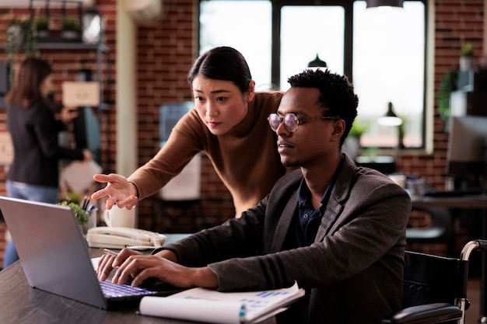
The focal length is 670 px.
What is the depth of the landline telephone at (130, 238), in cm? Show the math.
Edges: (86, 236), (165, 239)
Actual size across the line of sight: about 26.1 cm
Apparent size = sqrt((165 - 86)^2 + (239 - 236)^2) = 79 px
Depth = focal length * actual size / apparent size = 670 * 26.1 / 79 = 221.4 cm
